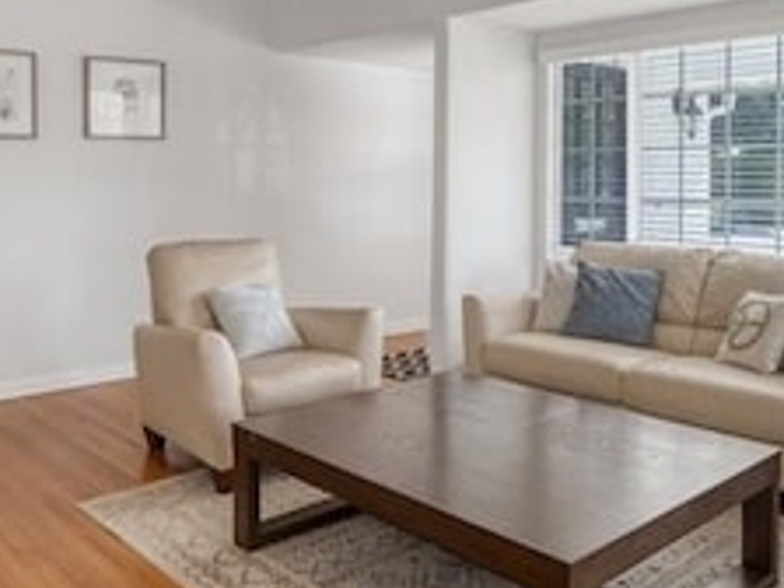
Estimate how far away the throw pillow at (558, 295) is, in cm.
449.6
